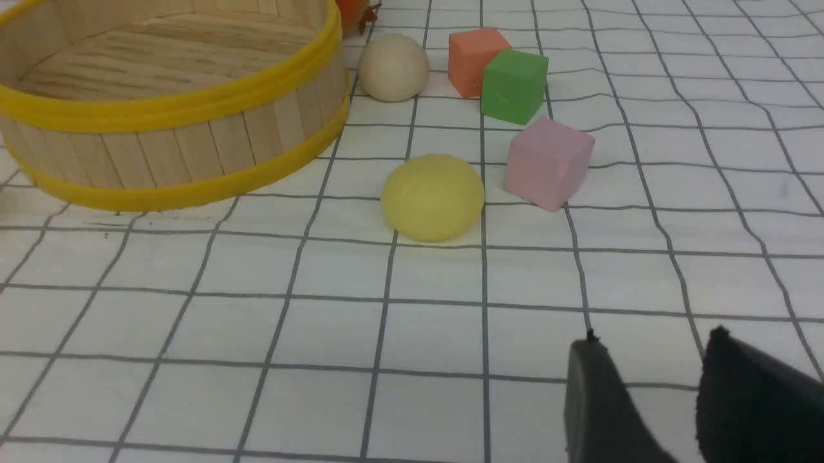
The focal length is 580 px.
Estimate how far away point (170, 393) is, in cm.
25.2
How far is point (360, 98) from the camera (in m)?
0.431
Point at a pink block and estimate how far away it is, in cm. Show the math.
Pixel: (550, 148)
Edge pixels: (531, 201), (562, 125)
Size in the image = sqrt((562 - 531)**2 + (201 - 125)**2) = 82 px
Physical size ~ 4.6 cm
Distance = focal length * physical size / size in the image = 580 * 4.6 / 82 = 32.5 cm
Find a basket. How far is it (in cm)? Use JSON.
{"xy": [176, 100], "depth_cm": 29.8}
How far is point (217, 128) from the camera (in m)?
0.316
